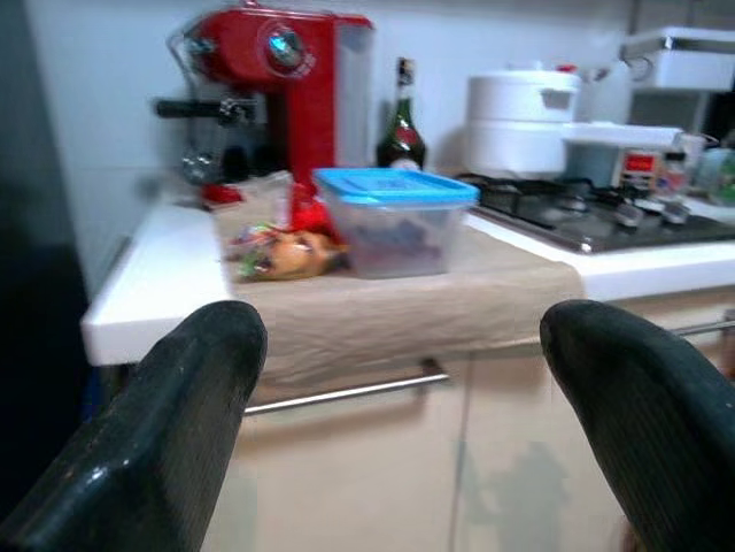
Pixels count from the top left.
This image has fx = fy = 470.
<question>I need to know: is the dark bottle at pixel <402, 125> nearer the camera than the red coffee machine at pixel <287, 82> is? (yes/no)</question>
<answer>No</answer>
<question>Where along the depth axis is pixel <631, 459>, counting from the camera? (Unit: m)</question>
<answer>Approx. 0.072 m</answer>
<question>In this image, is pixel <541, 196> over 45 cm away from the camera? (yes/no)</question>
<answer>Yes</answer>
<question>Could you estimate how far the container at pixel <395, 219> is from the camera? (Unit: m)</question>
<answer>Approx. 0.407 m</answer>
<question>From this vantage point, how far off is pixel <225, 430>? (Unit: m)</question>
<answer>Approx. 0.081 m</answer>
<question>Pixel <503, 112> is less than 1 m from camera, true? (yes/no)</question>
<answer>Yes</answer>
